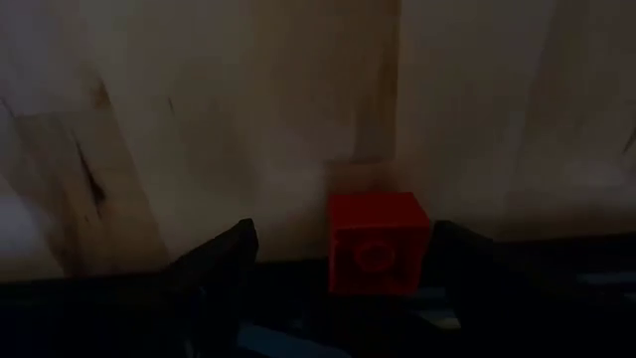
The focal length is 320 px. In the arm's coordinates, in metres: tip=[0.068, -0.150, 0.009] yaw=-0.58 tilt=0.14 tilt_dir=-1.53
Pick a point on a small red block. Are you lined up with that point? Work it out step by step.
Small red block: at (379, 242)
Where the gripper would land: (350, 238)
Offset right in the picture ≈ 0.009 m
Offset up in the picture ≈ 0.000 m
Picture right, in the arm's axes = (cos(yaw), sin(yaw)) = (cos(-0.58), sin(-0.58)) = (0.836, -0.548)
Picture up, in the arm's axes = (-sin(yaw), cos(yaw)) = (0.548, 0.836)
Move = offset right × picture right + offset up × picture up = 0.009 × (0.836, -0.548) + 0.000 × (0.548, 0.836) = (0.008, -0.005) m
Goal = tip + move = (0.068, -0.150) + (0.008, -0.005) = (0.076, -0.155) m
Length of the move = √(0.008² + (-0.005)²) = 0.009 m
Lined up (within 0.02 m)? 0.009 < 0.02, so yes
